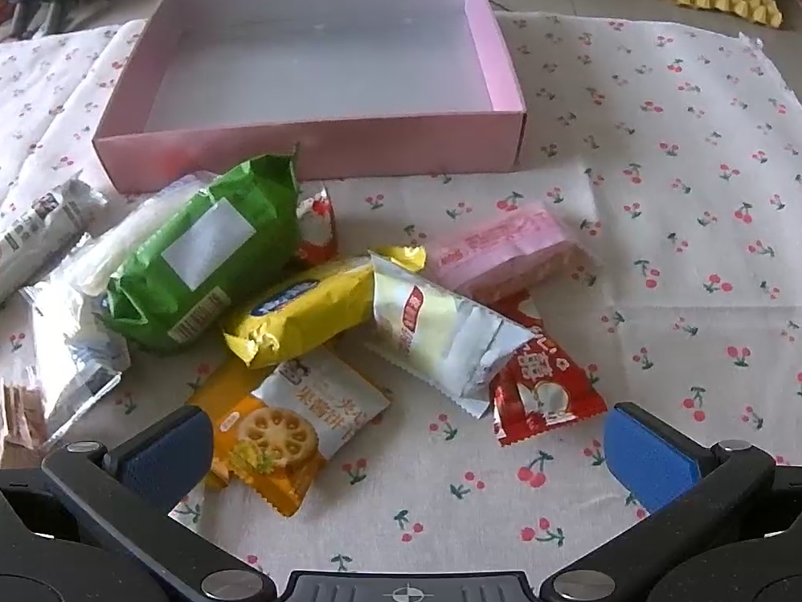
How far should the jaws open to grab the yellow biscuit bag at pixel (317, 401)? Report lengths in centimeters.
around 4.2 cm
Tell me the distance from the camera to the pink cardboard box. Report lengths in centimeters.
around 41.3 cm
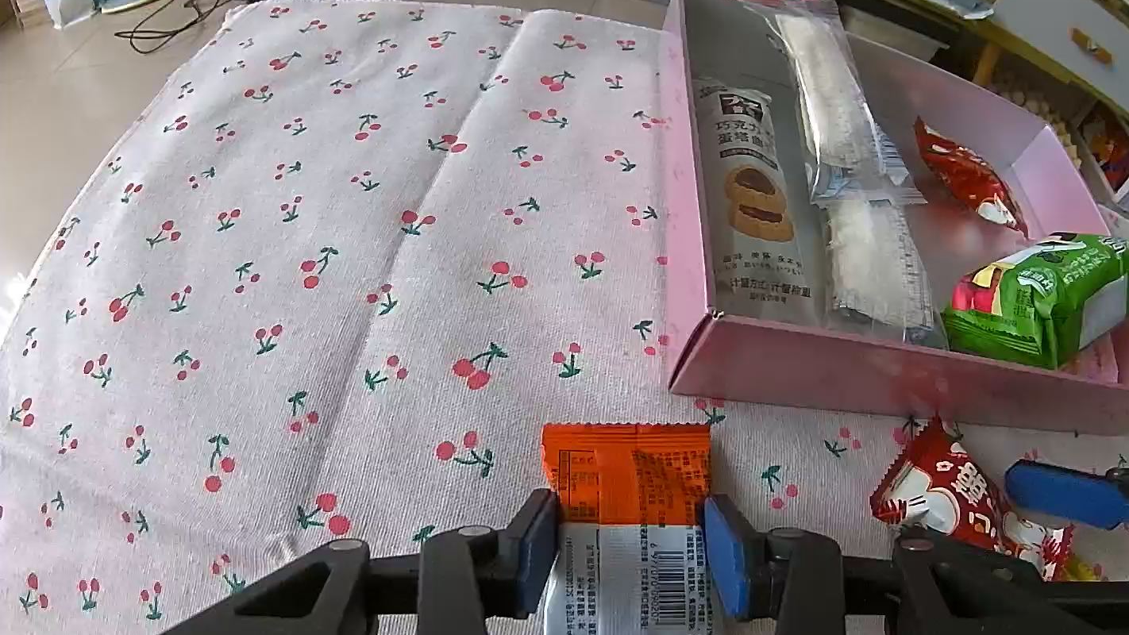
Tell me the distance from the camera to the orange lotus-root packet at pixel (610, 474). Report lengths in centimeters.
around 15.7 cm
